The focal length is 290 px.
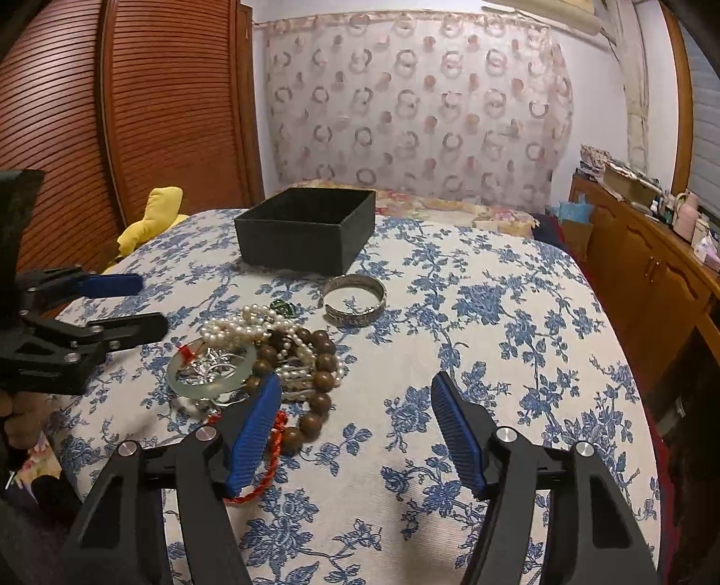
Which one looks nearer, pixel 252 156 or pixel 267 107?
pixel 252 156

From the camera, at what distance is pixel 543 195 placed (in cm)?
172.2

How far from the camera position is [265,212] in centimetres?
34.1

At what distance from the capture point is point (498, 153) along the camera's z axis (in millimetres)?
1699

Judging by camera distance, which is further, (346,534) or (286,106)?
(286,106)

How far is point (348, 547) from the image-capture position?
3.86 inches

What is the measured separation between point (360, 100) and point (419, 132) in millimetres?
491

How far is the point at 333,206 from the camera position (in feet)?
1.230

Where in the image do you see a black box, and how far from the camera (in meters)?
[307,231], 0.268 meters

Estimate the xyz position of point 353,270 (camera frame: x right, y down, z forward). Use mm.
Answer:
(-7, -23, 302)

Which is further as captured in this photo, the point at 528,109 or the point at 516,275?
the point at 528,109

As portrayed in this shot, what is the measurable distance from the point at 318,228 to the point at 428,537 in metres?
0.254

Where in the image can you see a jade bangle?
(209, 385)

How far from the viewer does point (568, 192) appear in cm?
166.0

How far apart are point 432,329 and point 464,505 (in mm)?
139

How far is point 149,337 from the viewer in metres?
0.135

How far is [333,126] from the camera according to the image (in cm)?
191.2

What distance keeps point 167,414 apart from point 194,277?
18.9 cm

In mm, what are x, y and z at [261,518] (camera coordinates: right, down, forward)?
(-51, 117, 108)
